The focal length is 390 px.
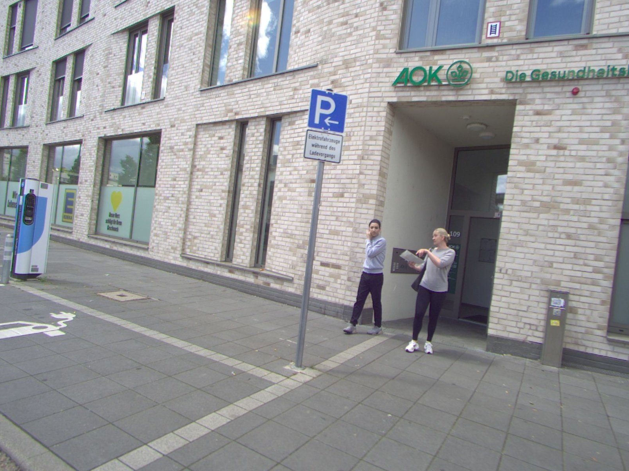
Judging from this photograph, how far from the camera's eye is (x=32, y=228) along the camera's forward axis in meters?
7.30

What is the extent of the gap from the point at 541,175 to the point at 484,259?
5.79 metres

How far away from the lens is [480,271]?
1109cm

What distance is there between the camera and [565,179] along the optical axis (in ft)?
18.2

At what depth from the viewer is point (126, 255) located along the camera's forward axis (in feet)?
38.8

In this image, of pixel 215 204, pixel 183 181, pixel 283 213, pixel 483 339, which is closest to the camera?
pixel 483 339

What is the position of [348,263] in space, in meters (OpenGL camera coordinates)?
(0.61, -0.48, -6.88)

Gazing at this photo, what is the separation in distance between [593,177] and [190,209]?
851 centimetres

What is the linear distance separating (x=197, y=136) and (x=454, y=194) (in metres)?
6.48

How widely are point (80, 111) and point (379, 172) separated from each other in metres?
13.3

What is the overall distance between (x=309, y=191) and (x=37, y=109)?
52.9 feet

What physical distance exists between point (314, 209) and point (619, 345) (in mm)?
5139

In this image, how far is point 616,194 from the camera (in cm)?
525

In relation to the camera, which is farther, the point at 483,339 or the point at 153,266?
the point at 153,266

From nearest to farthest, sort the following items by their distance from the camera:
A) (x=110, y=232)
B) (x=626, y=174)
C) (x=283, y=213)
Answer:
(x=626, y=174)
(x=283, y=213)
(x=110, y=232)

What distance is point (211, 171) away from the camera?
961 centimetres

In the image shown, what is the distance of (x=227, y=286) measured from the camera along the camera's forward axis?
881 centimetres

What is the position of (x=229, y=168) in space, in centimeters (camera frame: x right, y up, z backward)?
(-198, 150, -918)

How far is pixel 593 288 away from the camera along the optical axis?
530 cm

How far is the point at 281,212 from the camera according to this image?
810 cm

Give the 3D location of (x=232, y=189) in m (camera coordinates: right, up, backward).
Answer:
(-1.92, 1.03, -9.20)

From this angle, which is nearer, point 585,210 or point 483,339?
point 585,210

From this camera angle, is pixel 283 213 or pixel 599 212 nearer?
pixel 599 212
